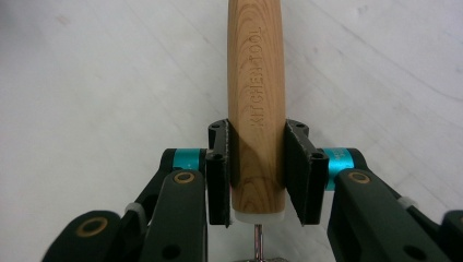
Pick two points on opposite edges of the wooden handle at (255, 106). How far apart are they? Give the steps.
True size ≈ 2.2 cm
Edge pixels: (228, 106), (284, 106)
Size in pixels = 284 - 228 = 56 px
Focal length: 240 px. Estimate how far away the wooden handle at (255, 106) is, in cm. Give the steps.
Distance from the camera = focal length · true size / size in pixels = 240 · 2.2 / 56 = 9.4 cm
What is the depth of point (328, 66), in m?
0.12
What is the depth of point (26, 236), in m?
0.15
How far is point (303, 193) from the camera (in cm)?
7.2
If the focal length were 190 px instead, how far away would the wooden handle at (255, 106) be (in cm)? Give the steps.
Distance from the camera = focal length · true size / size in pixels = 190 · 2.2 / 56 = 7.5 cm
